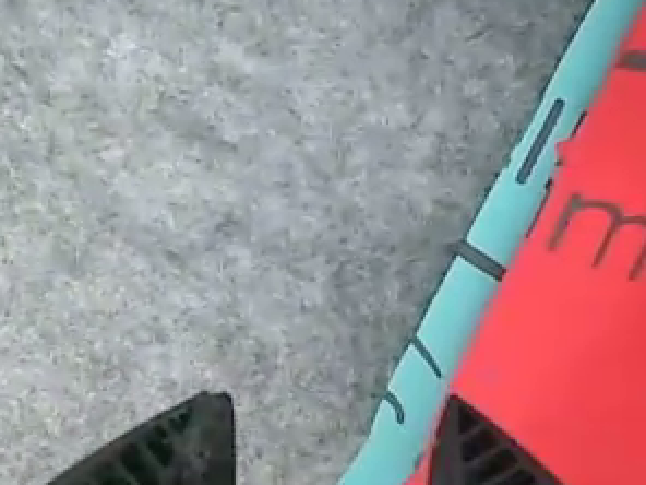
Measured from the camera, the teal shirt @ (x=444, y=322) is 21.6 cm away.
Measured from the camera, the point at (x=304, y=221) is 23.7 cm away.
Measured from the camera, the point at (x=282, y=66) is 22.8 cm away.
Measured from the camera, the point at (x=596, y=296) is 18.5 cm away.
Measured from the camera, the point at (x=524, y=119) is 23.2 cm away.
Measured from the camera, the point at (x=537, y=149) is 20.5 cm away.
